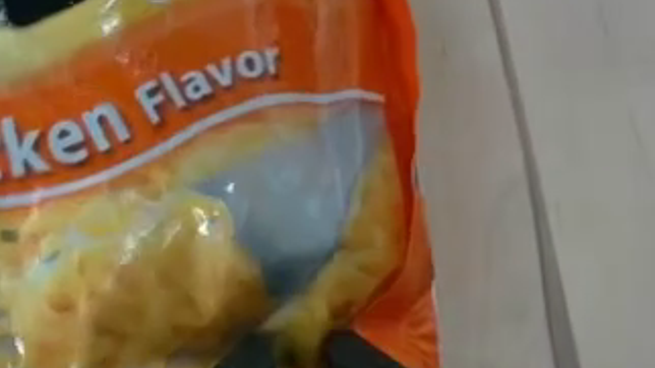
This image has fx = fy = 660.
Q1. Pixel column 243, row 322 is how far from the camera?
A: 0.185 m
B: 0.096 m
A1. B: 0.096 m

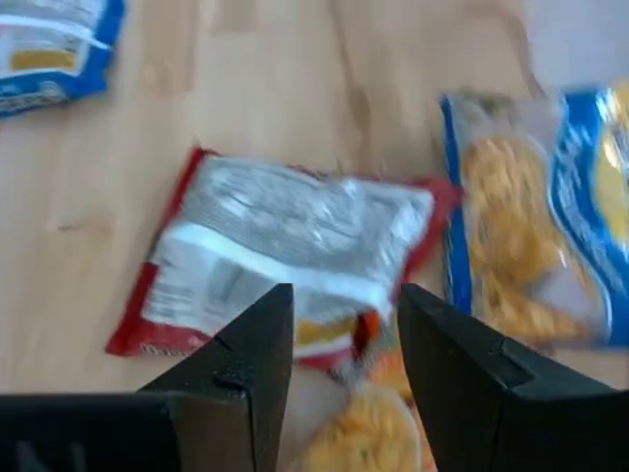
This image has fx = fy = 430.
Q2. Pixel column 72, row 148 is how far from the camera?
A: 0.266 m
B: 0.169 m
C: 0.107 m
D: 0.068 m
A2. A: 0.266 m

